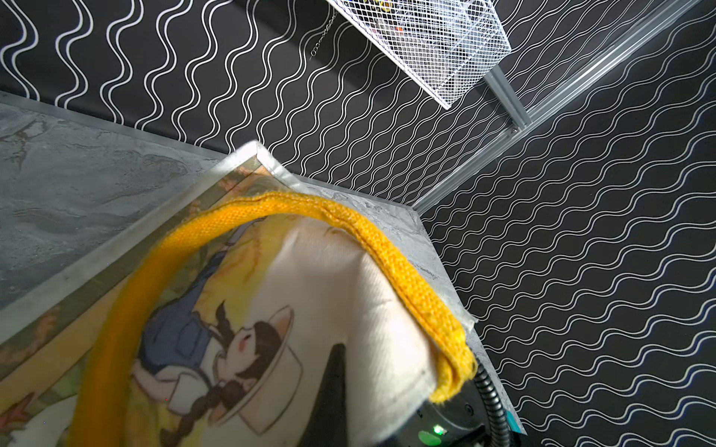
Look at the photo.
Find the distance between the spot at column 378, row 273 and the camera. Measure in cm. Answer in JSON. -> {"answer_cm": 10.4}
Check: the spot at column 562, row 364 nearer than 90 centimeters to camera? Answer in JSON. -> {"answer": true}
Estimate how far from the lens the spot at column 423, row 59 is. Measure in cm. Answer in JSON. -> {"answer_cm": 30.7}
What's the distance from my viewpoint to the spot at column 121, row 50, in cm? Answer in JSON. -> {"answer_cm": 31.5}
From the camera's point of view, which is nearer: the spot at column 522, row 321 or the spot at column 109, row 92? Answer in JSON. -> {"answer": "spot at column 109, row 92"}
What's the distance to the spot at column 477, row 140 from the camera position, in cm? Answer in JSON. -> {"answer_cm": 73.5}
What's the as-the-crow-flies distance from the spot at column 121, row 50 to the spot at column 378, row 273, in cm? Answer in JSON. -> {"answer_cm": 42.7}
